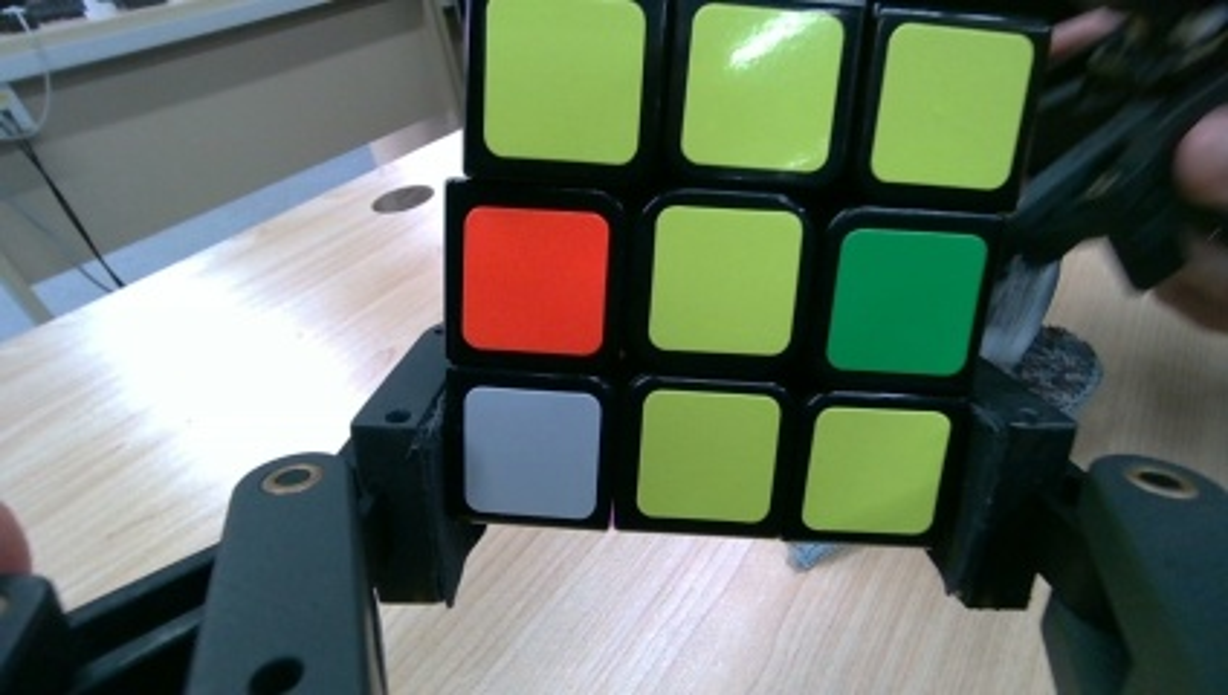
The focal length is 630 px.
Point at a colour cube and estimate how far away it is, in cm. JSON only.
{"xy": [734, 195], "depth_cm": 7.1}
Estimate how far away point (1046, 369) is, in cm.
23.8
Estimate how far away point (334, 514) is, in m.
0.065
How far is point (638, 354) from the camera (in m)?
0.077
